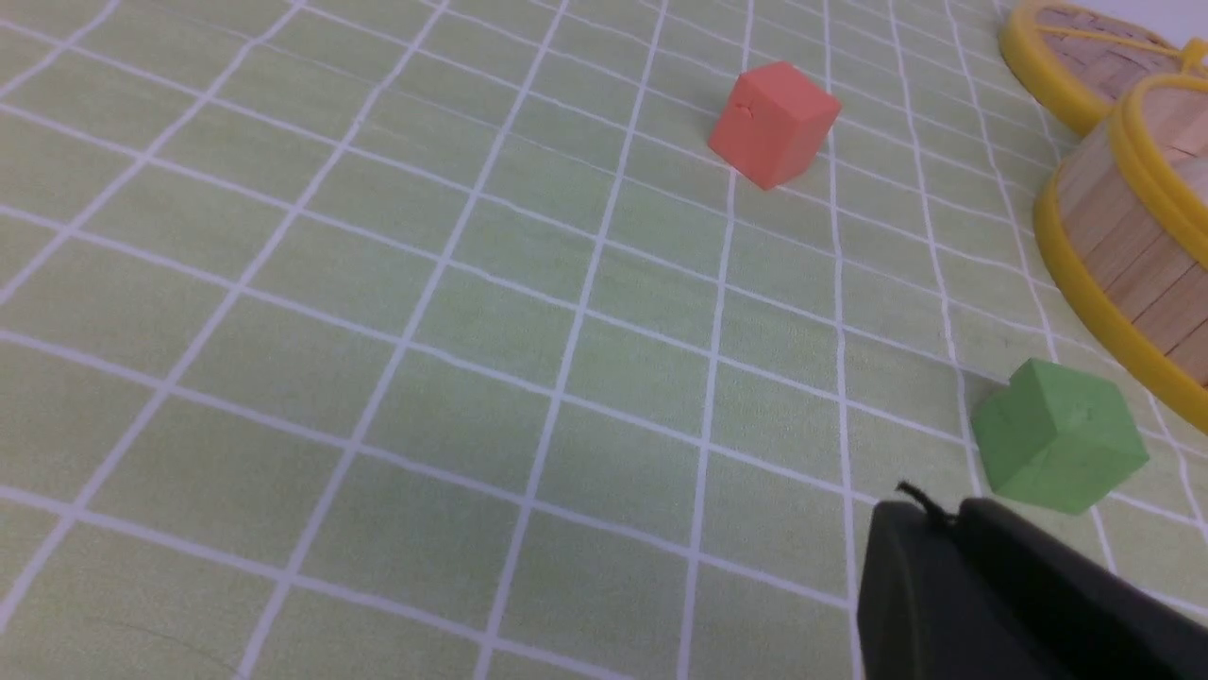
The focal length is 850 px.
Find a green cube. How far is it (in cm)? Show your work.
Position in the image: (1054, 428)
Opposite edges: (991, 487), (1116, 389)
Apparent span = √((1116 − 991)² + (487 − 389)²) = 159 px
Physical span ≈ 5.6 cm
Depth = focal length × physical span ÷ apparent span = 850 × 5.6 ÷ 159 = 29.9 cm
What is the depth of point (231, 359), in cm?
24.1
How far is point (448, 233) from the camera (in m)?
0.303
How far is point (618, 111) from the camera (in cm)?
39.3
